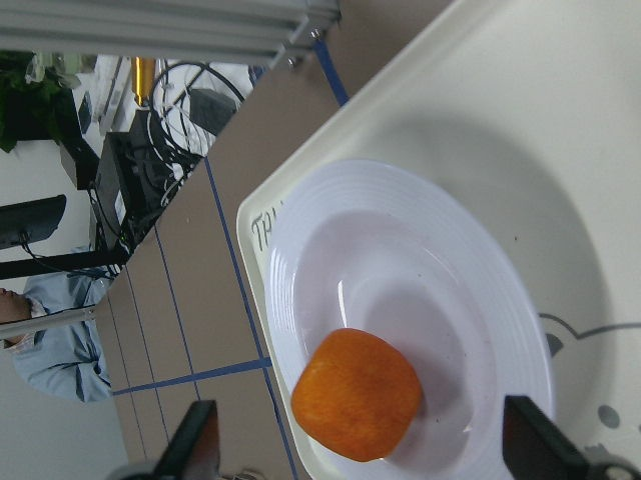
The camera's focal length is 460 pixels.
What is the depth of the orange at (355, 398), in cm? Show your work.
Physical size ≈ 7.1 cm
Edge pixels: (327, 447), (387, 344)
Apparent size = √((387 - 327)² + (447 - 344)²) = 119 px
Distance = focal length × physical size / apparent size = 460 × 7.1 / 119 = 27.4 cm
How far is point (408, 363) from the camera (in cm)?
29.3
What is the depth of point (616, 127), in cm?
18.7
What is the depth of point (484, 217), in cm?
24.3
